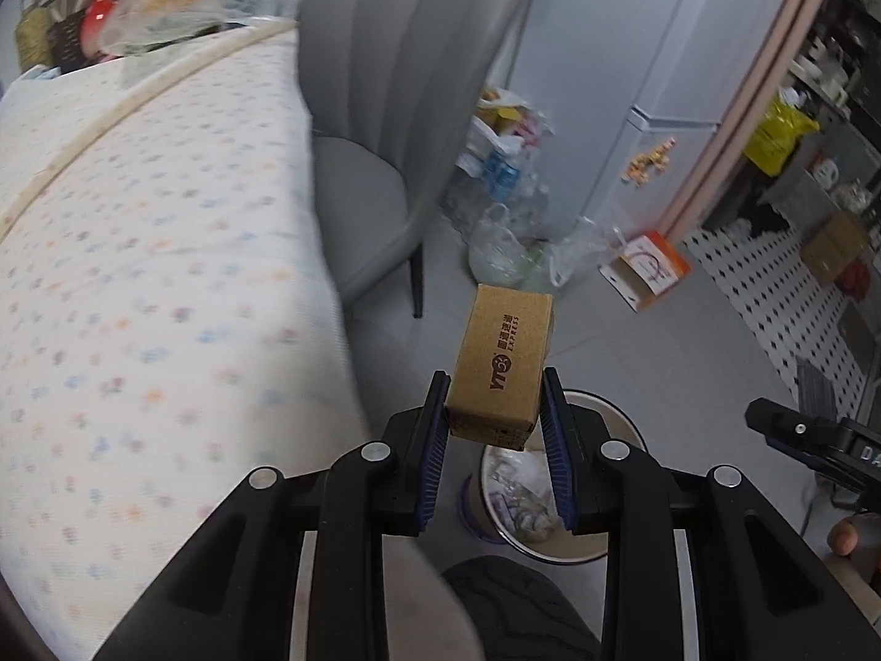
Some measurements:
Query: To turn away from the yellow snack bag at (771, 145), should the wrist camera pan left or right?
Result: left
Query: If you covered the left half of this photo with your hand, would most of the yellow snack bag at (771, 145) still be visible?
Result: yes
